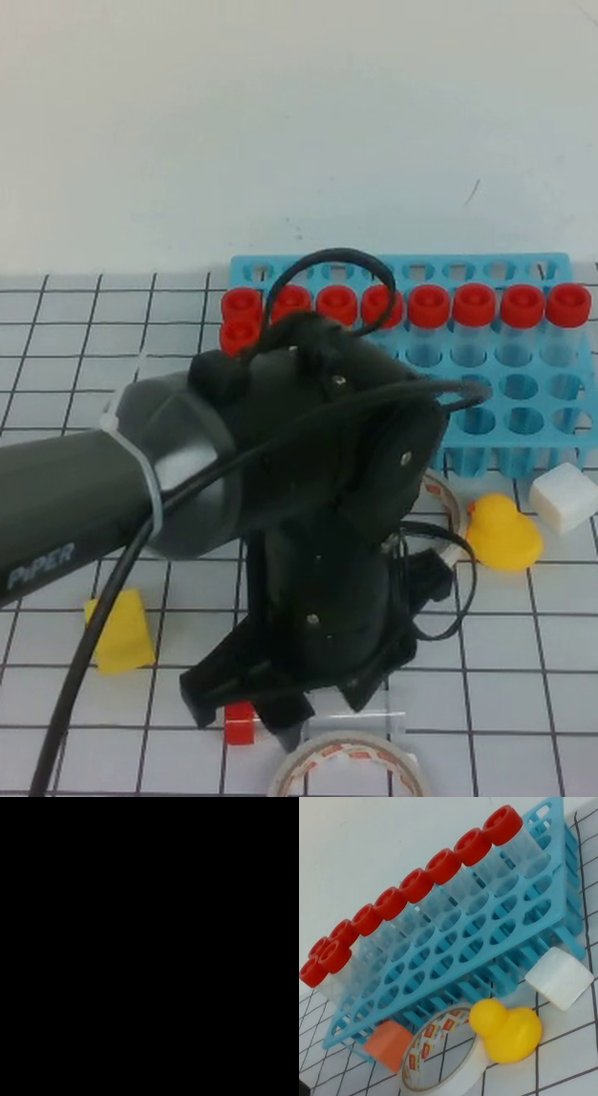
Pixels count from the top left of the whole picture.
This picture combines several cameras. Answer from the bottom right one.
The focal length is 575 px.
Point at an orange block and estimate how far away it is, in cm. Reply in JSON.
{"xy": [388, 1045], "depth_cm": 47.0}
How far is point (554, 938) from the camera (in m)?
0.425
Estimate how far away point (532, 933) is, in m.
0.403
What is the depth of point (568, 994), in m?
0.394
